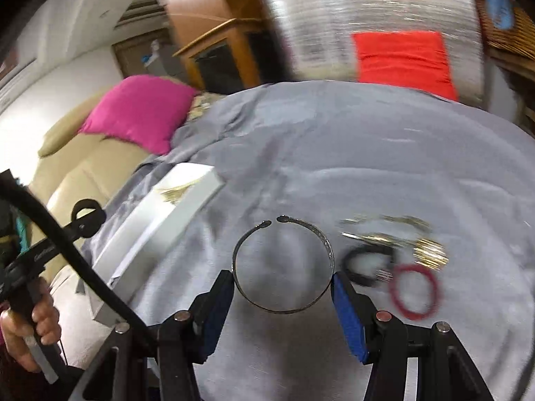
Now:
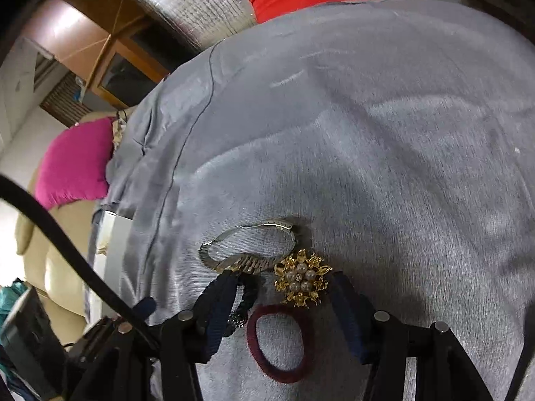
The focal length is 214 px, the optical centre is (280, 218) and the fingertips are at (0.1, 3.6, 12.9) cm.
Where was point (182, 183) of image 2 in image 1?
[292, 175]
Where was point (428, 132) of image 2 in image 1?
[486, 200]
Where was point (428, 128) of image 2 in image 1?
[486, 199]
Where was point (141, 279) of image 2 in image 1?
[229, 234]
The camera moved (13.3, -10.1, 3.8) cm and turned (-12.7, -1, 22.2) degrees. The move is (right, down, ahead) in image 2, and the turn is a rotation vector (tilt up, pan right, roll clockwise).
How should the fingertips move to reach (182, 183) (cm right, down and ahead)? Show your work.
Match in image 1: (292, 175)
Lens distortion: too large to triangulate
Depth ≈ 29.5 cm
Right of the camera ≈ -14.7 cm
Down from the camera ≈ -5.2 cm
Offset = (right, down, depth) - fingertips = (-14.7, -5.2, 29.5) - (0.1, 3.6, 12.9) = (-14.8, -8.8, 16.6) cm
Between the fingers? no
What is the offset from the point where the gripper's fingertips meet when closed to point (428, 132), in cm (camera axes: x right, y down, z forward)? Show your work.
Match in image 1: (486, 200)
Lens distortion: too large to triangulate
Depth ≈ 12.1 cm
Right of the camera ≈ 11.1 cm
Down from the camera ≈ -6.4 cm
Offset = (right, down, depth) - fingertips = (11.1, -6.4, 12.1) - (0.1, 3.6, 12.9) = (11.0, -10.0, -0.8) cm
Between the fingers? no
